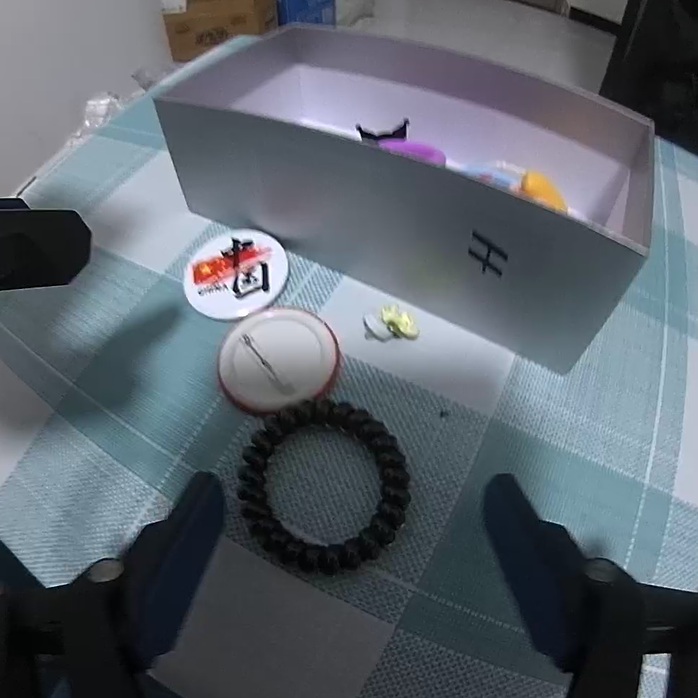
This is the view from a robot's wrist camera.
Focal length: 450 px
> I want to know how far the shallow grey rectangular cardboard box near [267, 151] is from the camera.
13.7cm
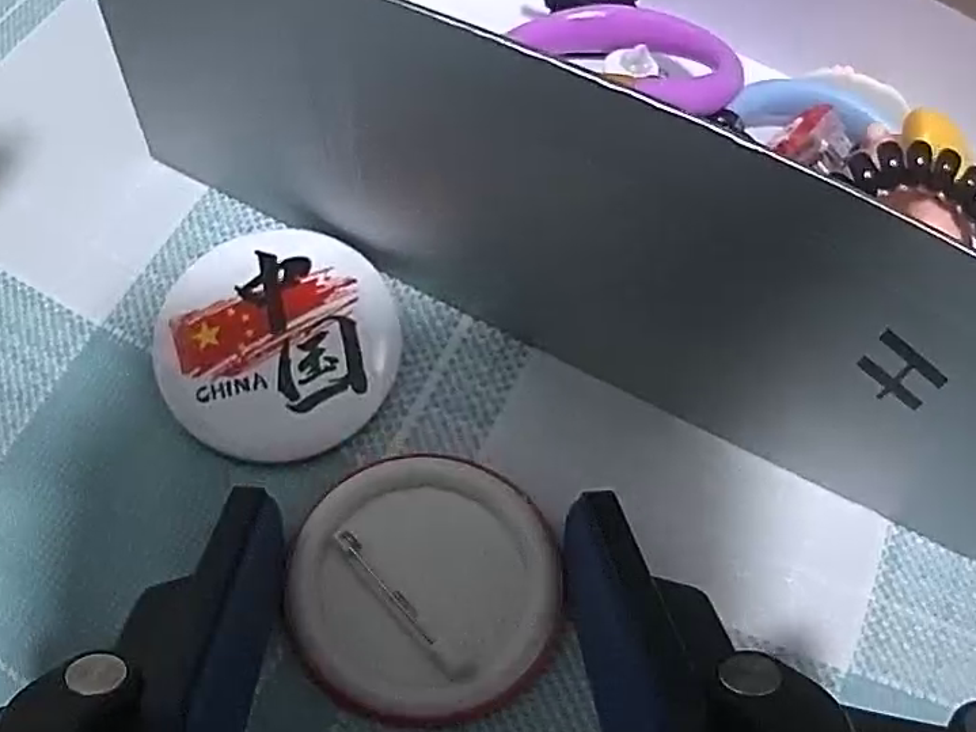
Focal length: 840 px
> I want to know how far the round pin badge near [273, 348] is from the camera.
13.7cm
